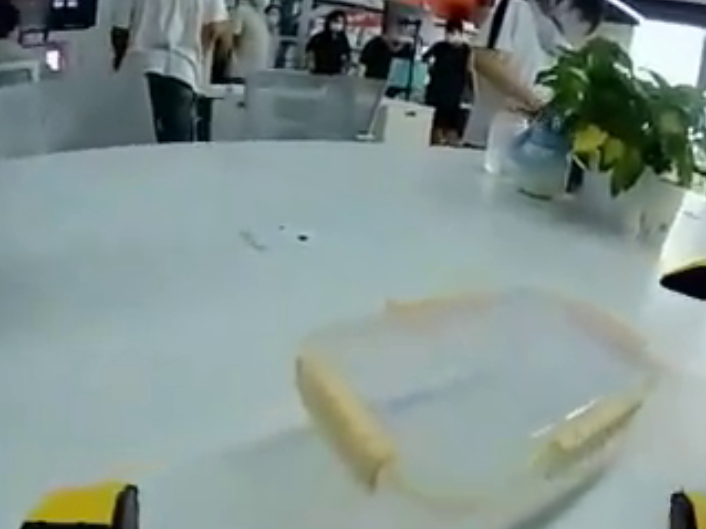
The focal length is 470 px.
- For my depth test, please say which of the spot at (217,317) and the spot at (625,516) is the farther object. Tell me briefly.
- The spot at (217,317) sits farther back.
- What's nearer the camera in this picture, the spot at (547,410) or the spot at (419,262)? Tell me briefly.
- Looks like the spot at (547,410).
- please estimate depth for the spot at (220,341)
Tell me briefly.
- Close to 31.3 cm.
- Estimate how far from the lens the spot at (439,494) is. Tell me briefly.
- Close to 13.4 cm.
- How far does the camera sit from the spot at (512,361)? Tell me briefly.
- Somewhere near 32.6 cm.
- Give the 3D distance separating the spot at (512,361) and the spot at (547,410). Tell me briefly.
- It comes to 5.6 cm.
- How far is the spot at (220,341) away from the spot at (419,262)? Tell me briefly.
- It's about 24.0 cm.
